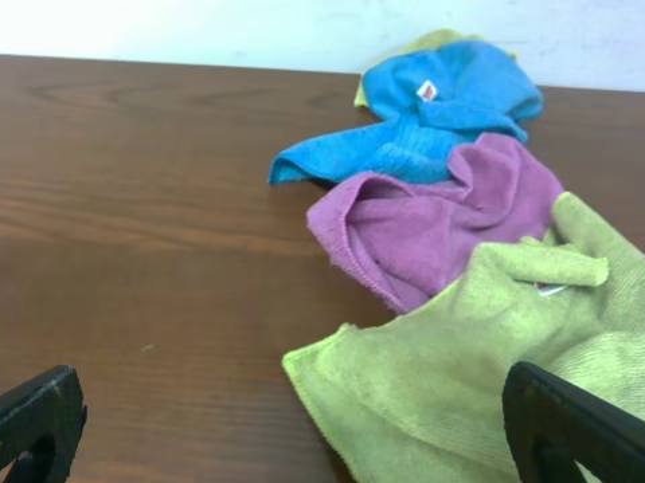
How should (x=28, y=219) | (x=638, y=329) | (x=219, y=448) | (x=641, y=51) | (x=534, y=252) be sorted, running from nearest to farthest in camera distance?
(x=219, y=448) < (x=638, y=329) < (x=534, y=252) < (x=28, y=219) < (x=641, y=51)

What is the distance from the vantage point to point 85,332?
26.0 centimetres

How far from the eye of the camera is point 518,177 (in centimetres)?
35.6

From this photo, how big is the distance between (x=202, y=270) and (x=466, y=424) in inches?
7.58

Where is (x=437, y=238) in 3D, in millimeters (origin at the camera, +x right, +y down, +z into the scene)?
(74, -2, 292)

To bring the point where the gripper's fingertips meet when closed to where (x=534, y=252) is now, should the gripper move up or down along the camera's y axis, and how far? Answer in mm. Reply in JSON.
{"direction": "up", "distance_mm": 28}

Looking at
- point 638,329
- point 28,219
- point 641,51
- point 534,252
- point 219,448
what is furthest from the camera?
point 641,51

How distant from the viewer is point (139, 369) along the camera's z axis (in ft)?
0.808

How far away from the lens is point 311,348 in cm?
25.7

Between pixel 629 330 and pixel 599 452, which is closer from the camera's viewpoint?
pixel 599 452

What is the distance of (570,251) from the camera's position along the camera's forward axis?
28.1cm

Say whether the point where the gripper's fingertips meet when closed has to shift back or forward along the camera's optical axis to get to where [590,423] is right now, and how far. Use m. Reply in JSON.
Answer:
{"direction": "back", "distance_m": 0.022}

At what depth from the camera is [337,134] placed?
1.247 feet

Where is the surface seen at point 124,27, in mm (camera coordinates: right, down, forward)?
(-261, -282, 549)

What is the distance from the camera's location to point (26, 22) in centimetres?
54.1

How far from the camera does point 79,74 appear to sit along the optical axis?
20.31 inches

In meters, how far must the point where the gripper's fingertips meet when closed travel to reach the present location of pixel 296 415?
0.155

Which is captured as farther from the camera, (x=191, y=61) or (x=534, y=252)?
(x=191, y=61)

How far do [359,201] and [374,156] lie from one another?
2.63 inches

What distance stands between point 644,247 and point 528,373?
349 millimetres

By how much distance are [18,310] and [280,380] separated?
6.95 inches

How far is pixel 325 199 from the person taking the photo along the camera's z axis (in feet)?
0.991

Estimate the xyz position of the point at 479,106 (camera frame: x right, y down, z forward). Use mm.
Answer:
(145, -126, 417)

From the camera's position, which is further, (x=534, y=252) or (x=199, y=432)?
(x=534, y=252)

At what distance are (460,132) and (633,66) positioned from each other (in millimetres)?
344

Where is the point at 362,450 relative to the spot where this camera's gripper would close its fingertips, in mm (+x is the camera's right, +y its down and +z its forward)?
(27, 69, 123)

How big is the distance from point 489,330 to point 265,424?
0.411 ft
